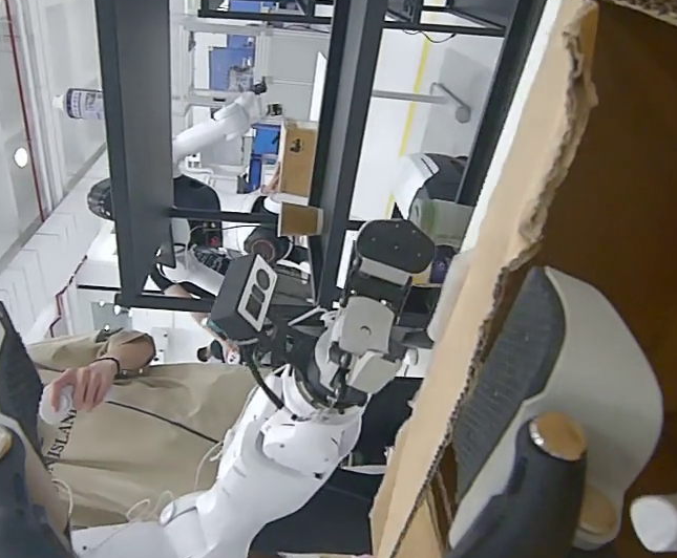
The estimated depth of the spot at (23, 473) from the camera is 0.074 meters.
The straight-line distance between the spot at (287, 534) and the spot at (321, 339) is 0.641 meters.
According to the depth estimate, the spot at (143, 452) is 0.843 meters from the camera.
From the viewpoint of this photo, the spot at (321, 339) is 0.421 meters away.
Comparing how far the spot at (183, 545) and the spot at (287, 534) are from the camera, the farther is the spot at (287, 534).
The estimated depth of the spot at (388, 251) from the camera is 0.397 meters.
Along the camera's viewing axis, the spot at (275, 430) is 0.491 meters out.
